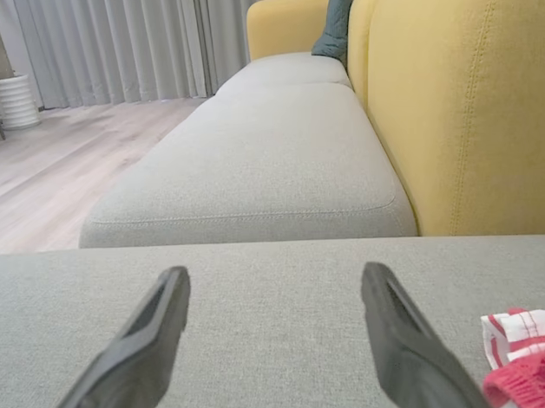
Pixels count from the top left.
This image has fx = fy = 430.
Which is the more distant of pixel 474,39 and pixel 209,167? Use a full sentence.
Looking at pixel 474,39 and pixel 209,167, the one further back is pixel 209,167.
Which is the more distant of pixel 453,167 and pixel 216,199? Use a full sentence.
Looking at pixel 453,167 and pixel 216,199, the one further back is pixel 216,199.
Which is the more distant of pixel 340,378 and pixel 79,26? Use a full sentence.
Looking at pixel 340,378 and pixel 79,26, the one further back is pixel 79,26.
